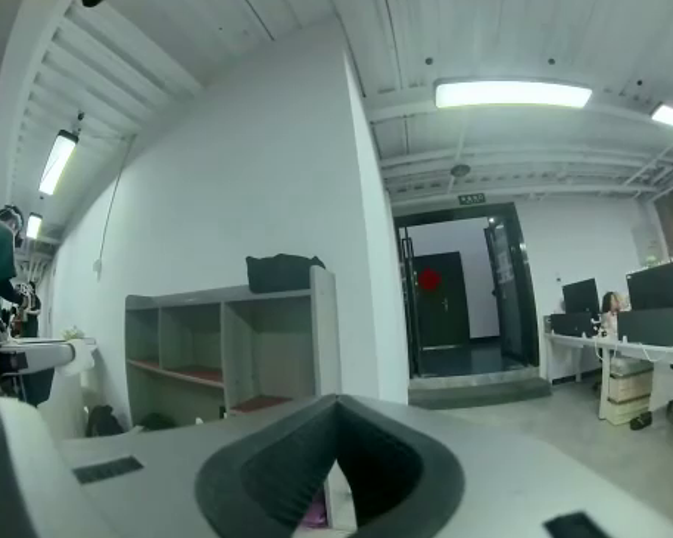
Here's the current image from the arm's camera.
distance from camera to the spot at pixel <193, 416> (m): 0.7
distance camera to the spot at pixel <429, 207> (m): 3.1
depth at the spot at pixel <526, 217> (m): 2.6
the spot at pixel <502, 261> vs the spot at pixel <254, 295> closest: spot at pixel <254, 295>
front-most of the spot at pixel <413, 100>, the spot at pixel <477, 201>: spot at pixel <413, 100>
